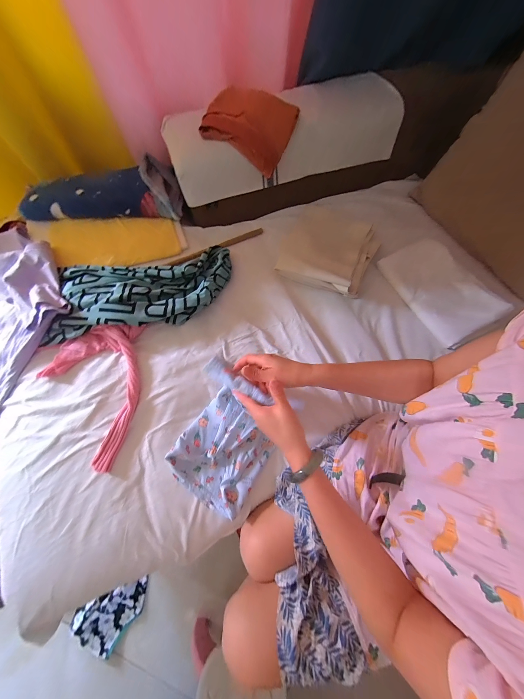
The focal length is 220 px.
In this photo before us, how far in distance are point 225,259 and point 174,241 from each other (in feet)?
0.572

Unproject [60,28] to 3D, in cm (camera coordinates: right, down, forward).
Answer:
(-44.9, -71.3, 49.7)

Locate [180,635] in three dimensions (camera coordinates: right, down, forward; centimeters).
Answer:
(-25.8, 90.0, 70.3)

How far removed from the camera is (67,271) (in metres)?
0.570

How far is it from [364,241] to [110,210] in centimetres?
78.4

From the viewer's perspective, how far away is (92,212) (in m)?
0.650

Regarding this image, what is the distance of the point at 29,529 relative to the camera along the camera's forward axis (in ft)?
1.391

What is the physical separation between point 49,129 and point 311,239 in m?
0.812

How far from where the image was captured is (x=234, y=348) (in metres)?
0.594

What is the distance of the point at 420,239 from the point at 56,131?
45.63 inches

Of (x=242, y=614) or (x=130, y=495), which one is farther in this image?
(x=130, y=495)

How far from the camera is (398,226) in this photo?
2.563 ft

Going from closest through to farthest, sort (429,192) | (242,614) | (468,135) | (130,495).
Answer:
(242,614) → (130,495) → (468,135) → (429,192)

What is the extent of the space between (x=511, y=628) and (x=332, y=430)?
0.362 metres

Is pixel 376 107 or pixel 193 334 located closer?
pixel 193 334

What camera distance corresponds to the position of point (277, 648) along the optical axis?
328 millimetres

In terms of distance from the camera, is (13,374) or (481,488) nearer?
(481,488)

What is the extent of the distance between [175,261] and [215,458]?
526mm

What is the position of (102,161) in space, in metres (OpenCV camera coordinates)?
(-0.516, -0.607, 0.721)

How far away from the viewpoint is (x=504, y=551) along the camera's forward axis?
0.196 meters

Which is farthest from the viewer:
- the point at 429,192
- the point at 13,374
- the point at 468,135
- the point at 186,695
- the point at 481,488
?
the point at 429,192

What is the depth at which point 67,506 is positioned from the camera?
43.5cm

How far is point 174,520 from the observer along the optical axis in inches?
17.69
